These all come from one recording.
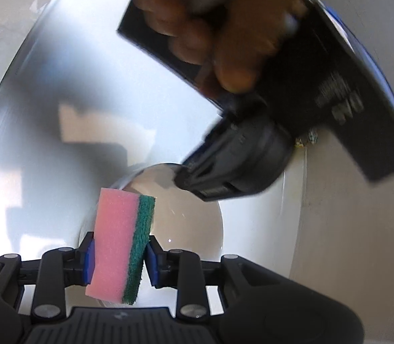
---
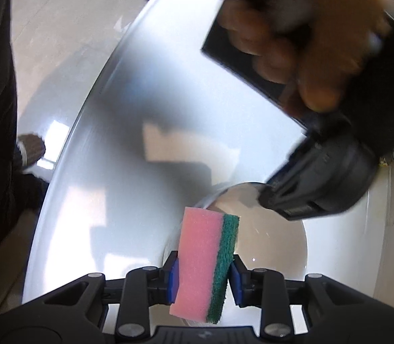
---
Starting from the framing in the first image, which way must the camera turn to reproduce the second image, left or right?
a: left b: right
a: left
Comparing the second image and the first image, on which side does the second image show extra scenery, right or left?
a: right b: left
b: left
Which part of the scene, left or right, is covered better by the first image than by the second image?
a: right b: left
a: right
